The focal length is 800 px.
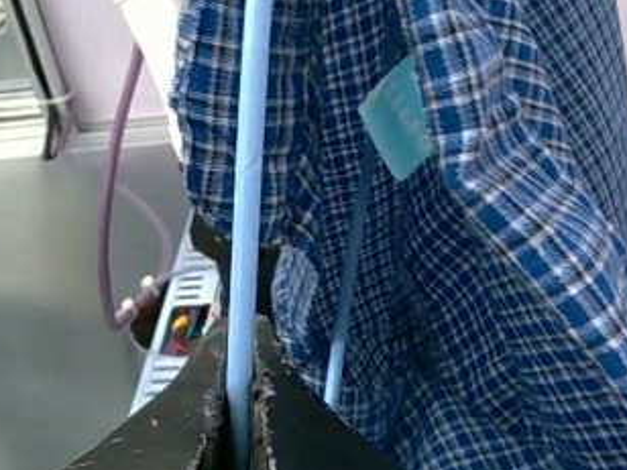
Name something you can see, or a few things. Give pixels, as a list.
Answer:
- hanger [251, 100]
- shirt [526, 243]

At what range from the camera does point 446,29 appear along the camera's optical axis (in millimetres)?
129

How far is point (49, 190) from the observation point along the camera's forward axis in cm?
75.2

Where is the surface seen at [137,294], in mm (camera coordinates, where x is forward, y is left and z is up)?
(610, 136, -45)

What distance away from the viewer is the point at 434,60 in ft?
0.430

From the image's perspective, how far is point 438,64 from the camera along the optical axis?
131mm

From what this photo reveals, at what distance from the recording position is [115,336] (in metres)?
0.571

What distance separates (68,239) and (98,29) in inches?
8.85

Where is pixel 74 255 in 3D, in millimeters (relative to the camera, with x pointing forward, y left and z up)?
(659, 201, -17)

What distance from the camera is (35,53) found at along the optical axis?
2.548ft

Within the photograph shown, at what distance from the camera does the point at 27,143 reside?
83.6cm

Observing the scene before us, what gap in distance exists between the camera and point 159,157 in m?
0.775

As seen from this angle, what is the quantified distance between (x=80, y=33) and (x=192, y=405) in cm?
73.9

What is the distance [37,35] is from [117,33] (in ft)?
0.257
